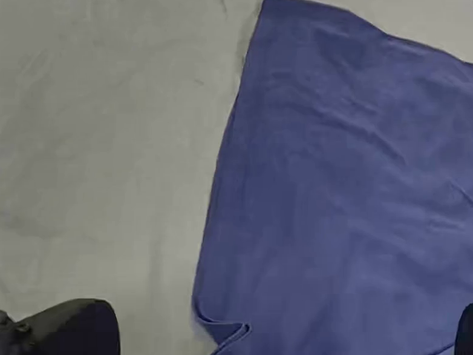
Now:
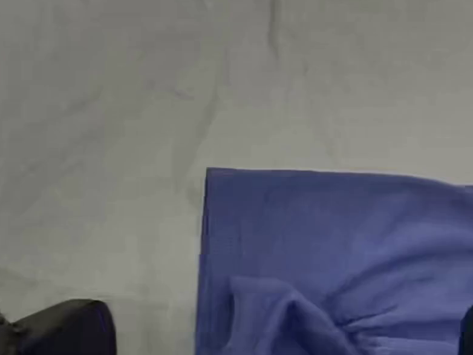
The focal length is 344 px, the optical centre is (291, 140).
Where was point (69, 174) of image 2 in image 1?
[98, 145]
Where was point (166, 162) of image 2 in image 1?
[185, 142]
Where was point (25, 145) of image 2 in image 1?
[59, 117]
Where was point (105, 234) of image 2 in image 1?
[125, 199]
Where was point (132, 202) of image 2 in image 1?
[151, 174]
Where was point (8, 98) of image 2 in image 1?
[46, 75]
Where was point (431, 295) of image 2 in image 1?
[416, 286]
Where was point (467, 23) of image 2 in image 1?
out of view
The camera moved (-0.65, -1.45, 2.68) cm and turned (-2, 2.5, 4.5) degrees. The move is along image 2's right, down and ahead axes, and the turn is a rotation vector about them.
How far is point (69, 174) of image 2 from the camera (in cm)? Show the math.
In image 1: (98, 145)
Lens distortion: too large to triangulate
Depth by eye ≈ 19.2 cm
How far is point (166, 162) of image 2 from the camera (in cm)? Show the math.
In image 1: (185, 142)
Lens distortion: too large to triangulate
Depth by eye ≈ 21.5 cm
